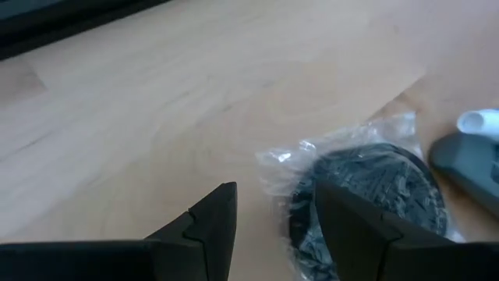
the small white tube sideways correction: Right 5.0 inches.
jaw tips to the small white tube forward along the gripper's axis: 2.0 inches.
